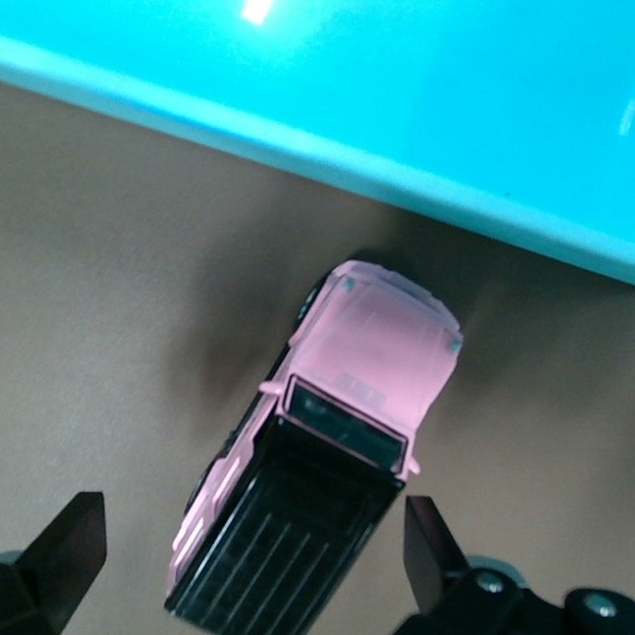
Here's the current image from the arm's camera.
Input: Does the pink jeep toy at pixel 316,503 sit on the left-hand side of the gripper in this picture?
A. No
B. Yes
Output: A.
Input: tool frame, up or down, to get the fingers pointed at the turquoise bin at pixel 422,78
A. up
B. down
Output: A.
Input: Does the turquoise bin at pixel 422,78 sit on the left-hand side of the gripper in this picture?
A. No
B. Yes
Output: A.
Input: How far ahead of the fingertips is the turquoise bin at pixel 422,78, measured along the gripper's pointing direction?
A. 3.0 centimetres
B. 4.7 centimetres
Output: A.
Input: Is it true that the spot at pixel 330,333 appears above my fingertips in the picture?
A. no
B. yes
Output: B.
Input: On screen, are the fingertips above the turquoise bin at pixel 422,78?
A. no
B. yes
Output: A.
